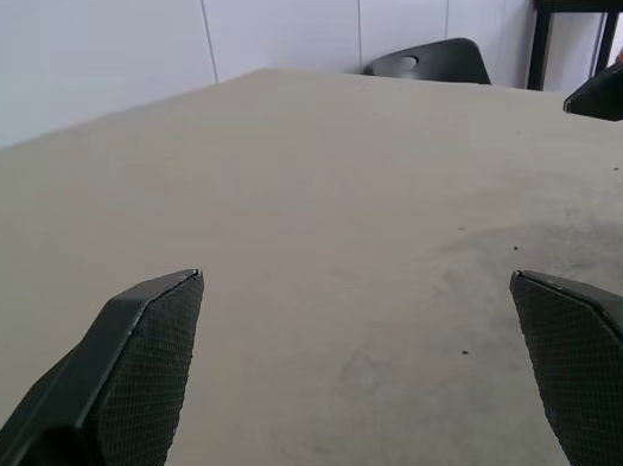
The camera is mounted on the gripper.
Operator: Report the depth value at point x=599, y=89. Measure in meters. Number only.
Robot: 0.230
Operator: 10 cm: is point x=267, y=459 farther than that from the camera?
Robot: yes
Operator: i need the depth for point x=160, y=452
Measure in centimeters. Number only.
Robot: 7.7
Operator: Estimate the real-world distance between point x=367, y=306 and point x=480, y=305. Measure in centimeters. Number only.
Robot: 5.6
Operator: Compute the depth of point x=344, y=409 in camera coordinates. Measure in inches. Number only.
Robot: 7.2
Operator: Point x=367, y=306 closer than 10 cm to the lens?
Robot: no
